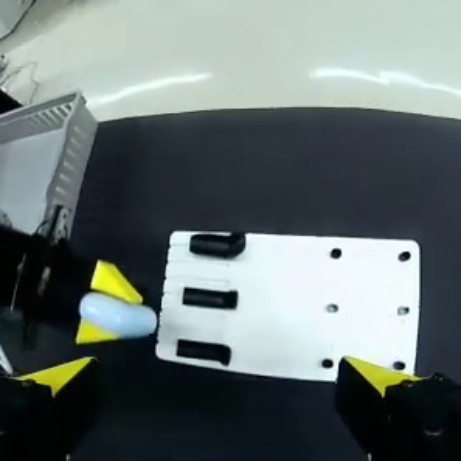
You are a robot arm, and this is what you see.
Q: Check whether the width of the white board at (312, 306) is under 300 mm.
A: yep
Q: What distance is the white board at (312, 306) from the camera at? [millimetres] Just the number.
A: 344
